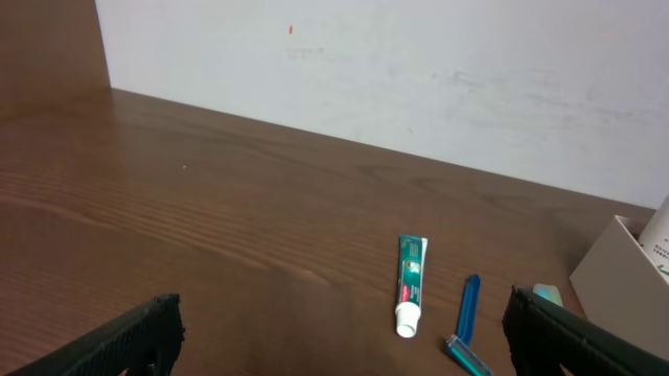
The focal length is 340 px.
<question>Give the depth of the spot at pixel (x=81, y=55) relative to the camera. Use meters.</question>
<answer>0.594 m</answer>
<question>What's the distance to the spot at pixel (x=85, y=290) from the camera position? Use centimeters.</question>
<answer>27.8 cm</answer>
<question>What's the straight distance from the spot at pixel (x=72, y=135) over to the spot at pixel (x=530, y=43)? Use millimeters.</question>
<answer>684 mm</answer>
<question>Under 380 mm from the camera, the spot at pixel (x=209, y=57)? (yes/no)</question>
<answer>No</answer>
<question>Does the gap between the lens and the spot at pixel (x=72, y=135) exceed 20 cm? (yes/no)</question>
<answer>Yes</answer>
